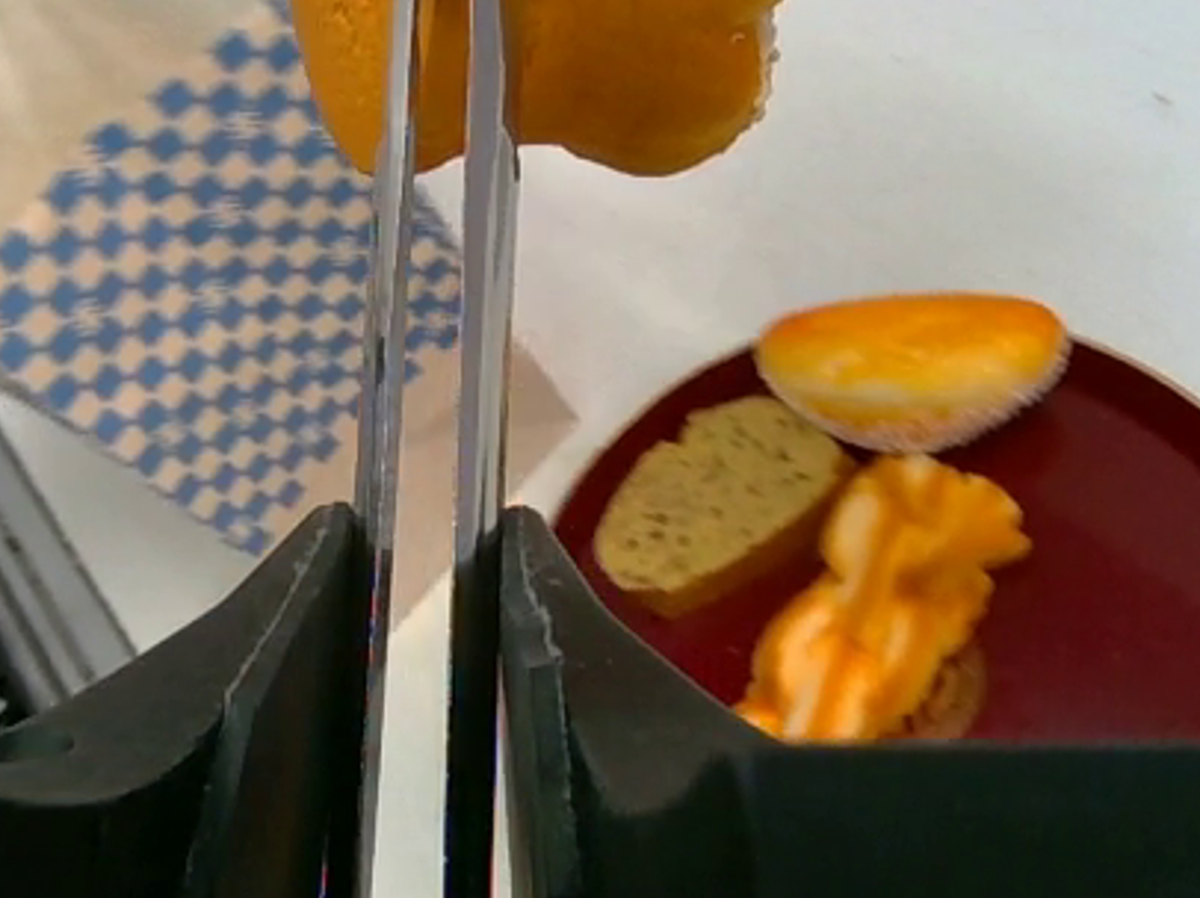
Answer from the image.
What would a ruler say the round bun seen at (x=894, y=370) is, lengthwise? Round it.
Answer:
11 cm
Could you tell me the width of the slice seen at (x=722, y=503)? Round it.
Answer:
7 cm
Give your best guess for how wide the round bun seen at (x=894, y=370) is. Round it.
Answer:
6 cm
The slice seen at (x=722, y=503) length? Round it.
Answer:
10 cm
please estimate depth for the plate
Round it.
Answer:
42 cm
